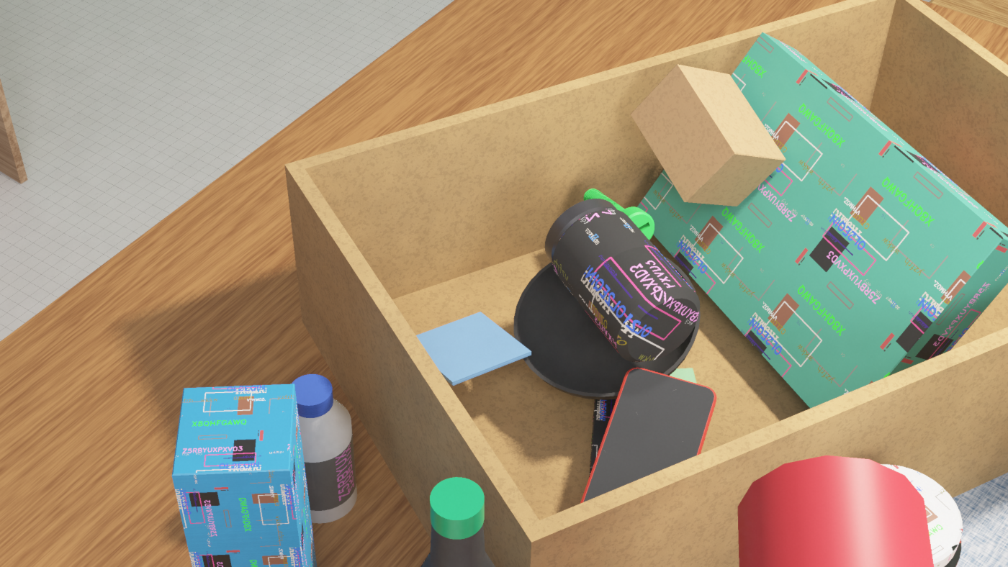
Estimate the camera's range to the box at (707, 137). 111.9 centimetres
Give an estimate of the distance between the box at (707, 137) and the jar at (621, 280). 16.0 centimetres
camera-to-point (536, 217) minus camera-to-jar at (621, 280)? 20.7 centimetres
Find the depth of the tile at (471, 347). 109.7 centimetres
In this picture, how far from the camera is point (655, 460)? 101.8 centimetres
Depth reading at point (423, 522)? 104.5 centimetres
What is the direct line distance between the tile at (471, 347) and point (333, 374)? 13.2 centimetres
